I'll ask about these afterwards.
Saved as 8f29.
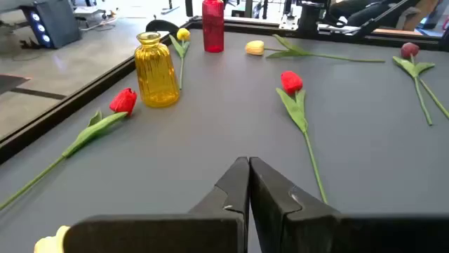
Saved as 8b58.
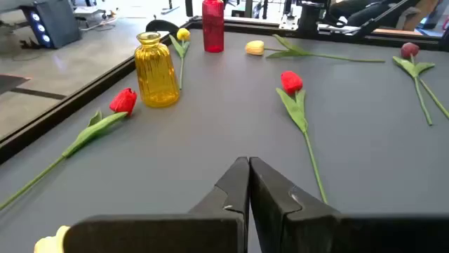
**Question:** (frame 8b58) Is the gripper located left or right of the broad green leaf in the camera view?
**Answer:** right

